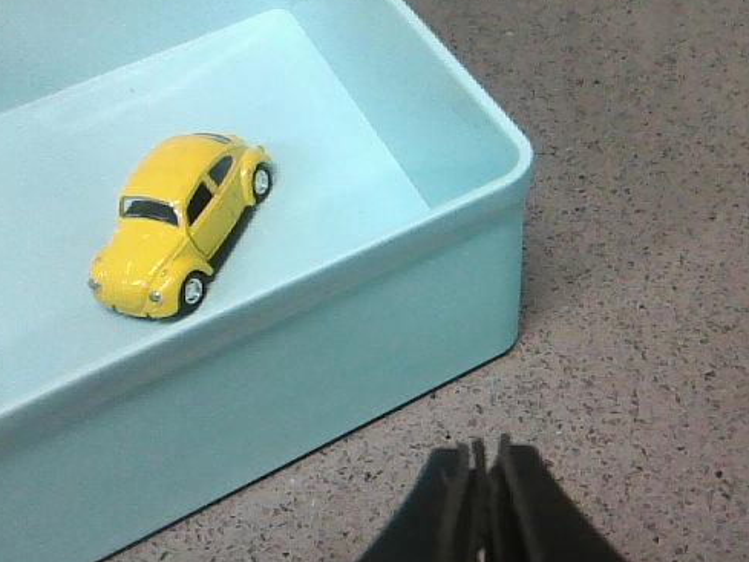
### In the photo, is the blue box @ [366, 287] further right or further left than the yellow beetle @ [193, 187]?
right

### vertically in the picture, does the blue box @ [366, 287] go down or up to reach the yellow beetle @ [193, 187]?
up

